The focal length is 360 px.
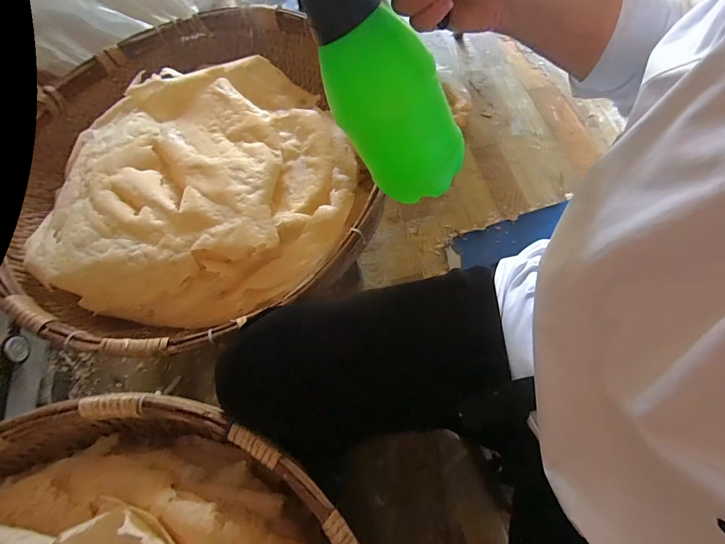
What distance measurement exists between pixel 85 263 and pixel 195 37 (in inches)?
22.15

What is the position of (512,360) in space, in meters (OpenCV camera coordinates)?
(0.164, 0.097, 0.393)

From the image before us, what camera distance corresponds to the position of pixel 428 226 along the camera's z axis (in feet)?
3.37

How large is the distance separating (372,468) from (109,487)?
0.54 meters

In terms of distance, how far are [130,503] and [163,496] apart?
0.04m

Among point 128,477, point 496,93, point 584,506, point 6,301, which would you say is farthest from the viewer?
point 496,93

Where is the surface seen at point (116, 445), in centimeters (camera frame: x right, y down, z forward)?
(-33.1, 23.3, 48.3)

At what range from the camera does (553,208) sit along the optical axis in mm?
1039

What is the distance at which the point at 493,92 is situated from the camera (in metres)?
1.19

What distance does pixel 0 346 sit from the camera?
74.5 centimetres

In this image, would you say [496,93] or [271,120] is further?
[496,93]

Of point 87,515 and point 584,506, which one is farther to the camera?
point 87,515

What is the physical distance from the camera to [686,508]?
0.20 m

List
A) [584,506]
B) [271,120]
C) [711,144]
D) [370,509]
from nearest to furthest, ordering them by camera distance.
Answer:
[711,144] → [584,506] → [271,120] → [370,509]

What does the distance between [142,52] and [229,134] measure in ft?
1.09

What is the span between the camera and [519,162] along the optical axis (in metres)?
1.12

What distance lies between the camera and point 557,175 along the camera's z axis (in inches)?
42.94

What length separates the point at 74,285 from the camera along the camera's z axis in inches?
21.93

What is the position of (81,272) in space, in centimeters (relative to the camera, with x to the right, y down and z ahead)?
(-43.1, 0.1, 55.3)

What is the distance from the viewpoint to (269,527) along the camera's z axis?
0.41 metres

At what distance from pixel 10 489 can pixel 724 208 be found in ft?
2.41

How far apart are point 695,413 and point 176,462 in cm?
51.8
